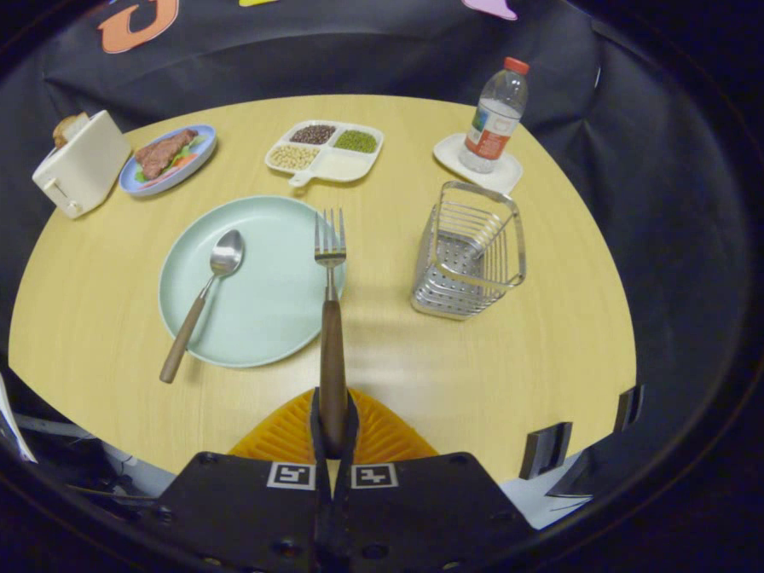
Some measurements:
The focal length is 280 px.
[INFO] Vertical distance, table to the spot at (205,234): 0.025 m.
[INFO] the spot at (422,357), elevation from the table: 0.000 m.
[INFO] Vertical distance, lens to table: 0.254 m.
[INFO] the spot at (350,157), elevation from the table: 0.021 m.
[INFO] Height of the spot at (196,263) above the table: 0.016 m.
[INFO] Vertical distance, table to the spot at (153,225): 0.018 m.
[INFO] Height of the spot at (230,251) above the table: 0.021 m.
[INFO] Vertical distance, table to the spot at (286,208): 0.027 m.
